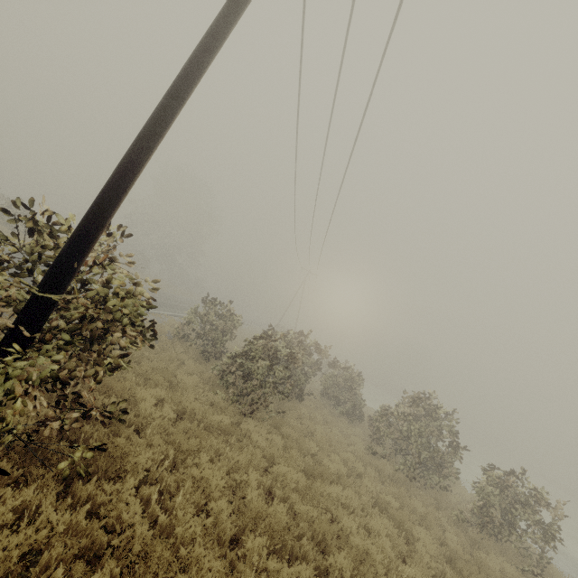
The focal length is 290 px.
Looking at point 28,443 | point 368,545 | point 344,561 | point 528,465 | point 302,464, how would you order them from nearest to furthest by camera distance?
point 28,443 < point 344,561 < point 368,545 < point 302,464 < point 528,465

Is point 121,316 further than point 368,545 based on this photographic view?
No

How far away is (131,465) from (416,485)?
11.9 meters

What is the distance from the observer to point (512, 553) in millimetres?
8938

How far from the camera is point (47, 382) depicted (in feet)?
14.1

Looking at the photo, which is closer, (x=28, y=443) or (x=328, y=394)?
(x=28, y=443)

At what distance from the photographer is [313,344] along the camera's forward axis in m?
16.9

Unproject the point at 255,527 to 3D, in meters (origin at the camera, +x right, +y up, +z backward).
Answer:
(-0.61, -4.30, -5.20)

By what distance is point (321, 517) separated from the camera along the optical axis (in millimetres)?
6305

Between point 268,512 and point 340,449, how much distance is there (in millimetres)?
6501

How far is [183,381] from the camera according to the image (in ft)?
31.4

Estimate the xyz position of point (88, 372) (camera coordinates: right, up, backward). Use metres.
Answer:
(-2.74, -1.14, -3.94)

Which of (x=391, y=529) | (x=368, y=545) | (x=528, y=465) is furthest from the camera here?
(x=528, y=465)

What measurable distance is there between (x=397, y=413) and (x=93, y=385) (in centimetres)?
1145

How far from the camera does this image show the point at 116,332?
432cm

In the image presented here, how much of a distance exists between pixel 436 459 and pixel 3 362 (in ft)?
45.2

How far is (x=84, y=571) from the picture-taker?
3475 mm

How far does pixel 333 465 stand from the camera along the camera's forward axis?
29.4 ft

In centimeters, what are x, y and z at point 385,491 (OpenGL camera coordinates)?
(314, -662, -943)

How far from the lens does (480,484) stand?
980 centimetres

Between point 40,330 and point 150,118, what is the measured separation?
297cm
